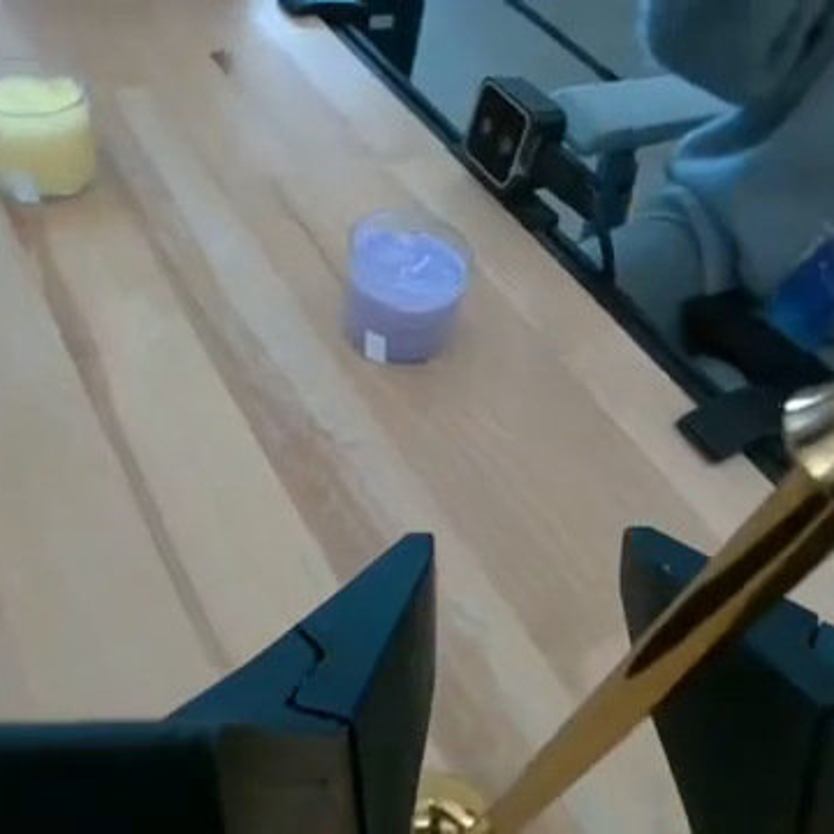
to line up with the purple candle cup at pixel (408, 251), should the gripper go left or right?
left
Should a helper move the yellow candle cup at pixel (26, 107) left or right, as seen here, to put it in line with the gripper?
right
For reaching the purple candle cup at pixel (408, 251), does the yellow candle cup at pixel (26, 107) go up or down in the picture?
down
